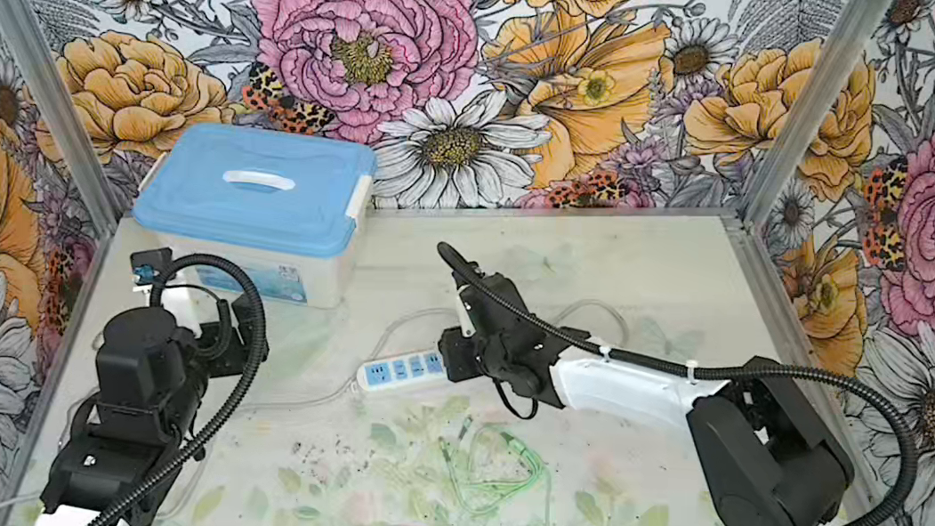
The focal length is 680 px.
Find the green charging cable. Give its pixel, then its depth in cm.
(547, 474), 92.7 cm
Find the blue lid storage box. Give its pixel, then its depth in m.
(280, 206), 1.010 m
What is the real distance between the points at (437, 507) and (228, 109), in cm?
70.8
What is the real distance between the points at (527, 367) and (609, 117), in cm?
58.8
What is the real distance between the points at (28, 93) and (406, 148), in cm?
59.3
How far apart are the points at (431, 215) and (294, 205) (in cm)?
35.1
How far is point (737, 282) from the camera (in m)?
1.144
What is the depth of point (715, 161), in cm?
120.0
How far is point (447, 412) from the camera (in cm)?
98.2
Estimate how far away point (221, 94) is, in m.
1.097
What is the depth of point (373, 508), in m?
0.895
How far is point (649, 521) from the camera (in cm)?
88.3
